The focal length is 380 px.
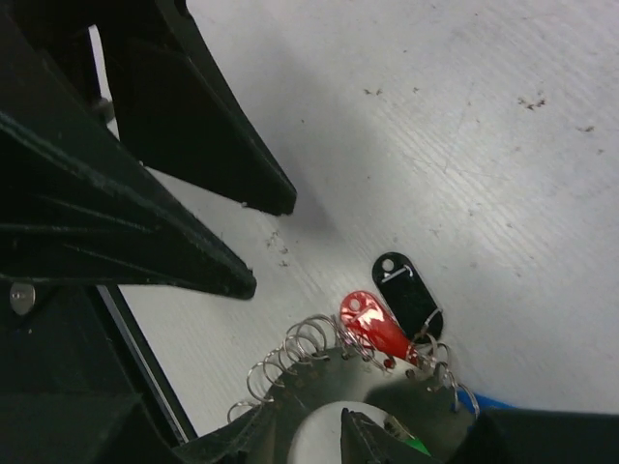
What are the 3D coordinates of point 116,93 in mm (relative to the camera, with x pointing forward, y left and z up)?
(126, 64, 46)

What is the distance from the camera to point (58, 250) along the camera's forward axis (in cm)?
11.1

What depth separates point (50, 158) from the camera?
0.08m

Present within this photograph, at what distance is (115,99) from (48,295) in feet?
0.73

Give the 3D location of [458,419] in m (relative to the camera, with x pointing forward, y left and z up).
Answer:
(0.178, -0.072, -0.089)

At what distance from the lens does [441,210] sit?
184 mm

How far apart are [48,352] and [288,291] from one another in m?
0.20

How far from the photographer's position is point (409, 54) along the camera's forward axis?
0.625 ft

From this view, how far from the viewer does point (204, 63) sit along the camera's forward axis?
118 mm

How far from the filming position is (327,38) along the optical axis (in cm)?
20.7

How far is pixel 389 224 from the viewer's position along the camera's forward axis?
193 mm

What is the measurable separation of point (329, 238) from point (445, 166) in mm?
68

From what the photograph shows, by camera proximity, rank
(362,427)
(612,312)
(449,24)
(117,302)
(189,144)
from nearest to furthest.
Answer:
(362,427)
(189,144)
(612,312)
(449,24)
(117,302)

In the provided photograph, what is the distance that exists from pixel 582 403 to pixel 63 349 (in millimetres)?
320

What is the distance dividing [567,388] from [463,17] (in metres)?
0.18

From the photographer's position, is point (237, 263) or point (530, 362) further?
point (530, 362)

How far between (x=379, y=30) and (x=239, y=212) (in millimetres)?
125

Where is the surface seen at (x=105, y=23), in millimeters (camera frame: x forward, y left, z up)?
(111, 60, 61)

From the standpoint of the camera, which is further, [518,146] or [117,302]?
[117,302]

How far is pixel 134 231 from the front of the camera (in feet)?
0.34

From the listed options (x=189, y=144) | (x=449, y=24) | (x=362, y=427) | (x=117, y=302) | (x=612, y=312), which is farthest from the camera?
(x=117, y=302)

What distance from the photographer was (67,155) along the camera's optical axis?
0.08 meters

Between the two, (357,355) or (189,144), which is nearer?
(189,144)
